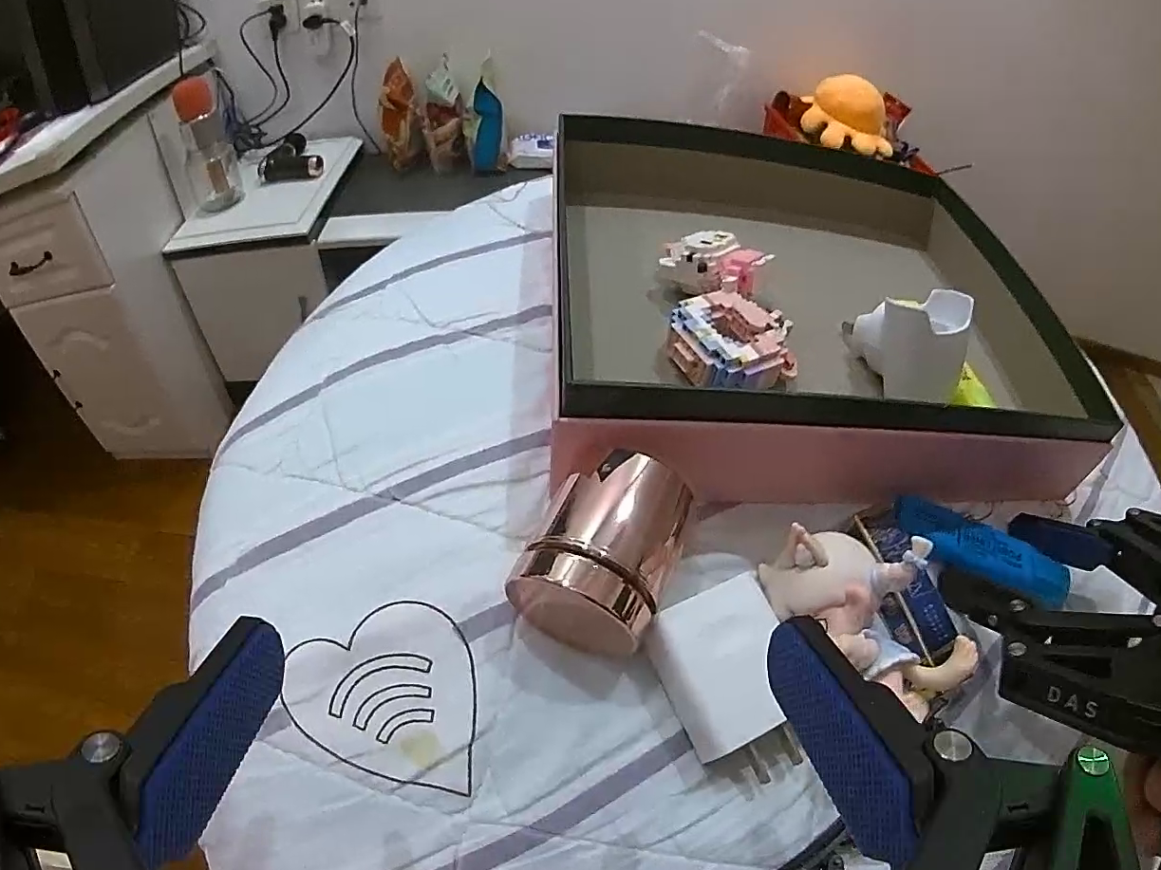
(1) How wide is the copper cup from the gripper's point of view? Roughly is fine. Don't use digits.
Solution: Four centimetres
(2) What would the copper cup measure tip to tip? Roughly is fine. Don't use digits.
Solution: Six centimetres
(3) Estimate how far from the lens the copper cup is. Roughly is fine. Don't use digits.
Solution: Sixteen centimetres
